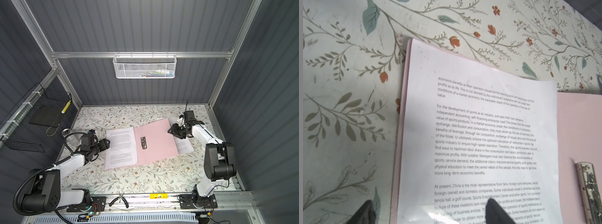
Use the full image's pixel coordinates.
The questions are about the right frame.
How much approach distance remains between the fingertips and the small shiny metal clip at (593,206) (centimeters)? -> Around 7.8 centimeters forward.
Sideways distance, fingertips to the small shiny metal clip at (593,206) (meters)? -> 0.220 meters right, approximately.
